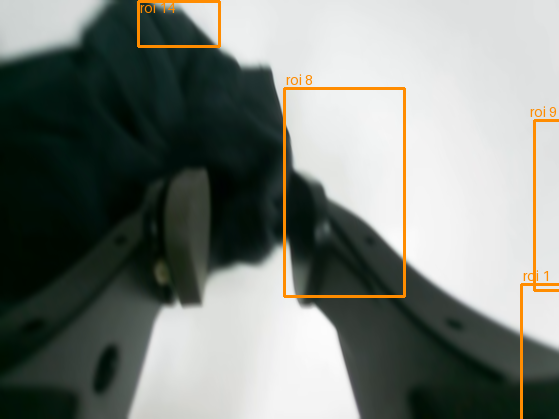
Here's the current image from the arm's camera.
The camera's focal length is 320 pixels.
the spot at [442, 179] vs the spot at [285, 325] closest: The spot at [285, 325].
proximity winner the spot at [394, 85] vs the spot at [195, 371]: The spot at [195, 371].
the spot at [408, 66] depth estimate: 0.31 meters.
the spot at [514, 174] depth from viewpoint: 0.32 meters.
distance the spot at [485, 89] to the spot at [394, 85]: 0.10 meters.
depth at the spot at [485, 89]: 0.33 meters.
